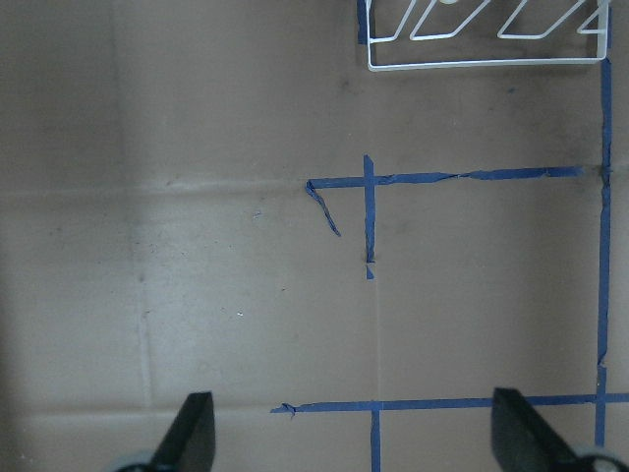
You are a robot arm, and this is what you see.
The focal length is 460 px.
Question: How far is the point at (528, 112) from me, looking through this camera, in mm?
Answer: about 454 millimeters

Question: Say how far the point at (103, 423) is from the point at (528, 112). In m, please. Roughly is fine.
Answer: about 0.56 meters

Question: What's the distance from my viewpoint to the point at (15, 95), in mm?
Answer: about 469 millimeters

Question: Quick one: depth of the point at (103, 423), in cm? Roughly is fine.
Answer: about 50 centimeters

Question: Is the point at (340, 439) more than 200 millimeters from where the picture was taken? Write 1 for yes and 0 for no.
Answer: 1

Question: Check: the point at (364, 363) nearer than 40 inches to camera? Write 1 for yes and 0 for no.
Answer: 1

